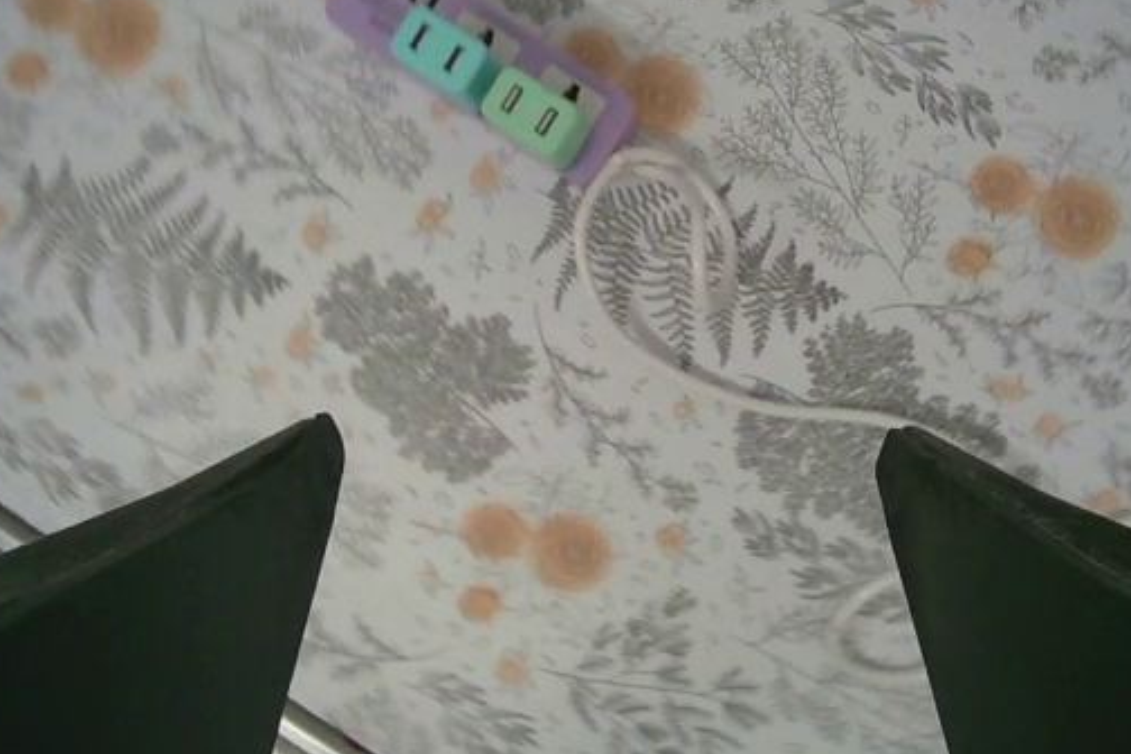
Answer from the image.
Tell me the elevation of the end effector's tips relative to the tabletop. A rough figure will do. 30 cm.
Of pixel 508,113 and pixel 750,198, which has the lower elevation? Pixel 750,198.
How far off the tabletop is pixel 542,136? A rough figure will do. 8 cm.
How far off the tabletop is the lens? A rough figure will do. 45 cm.
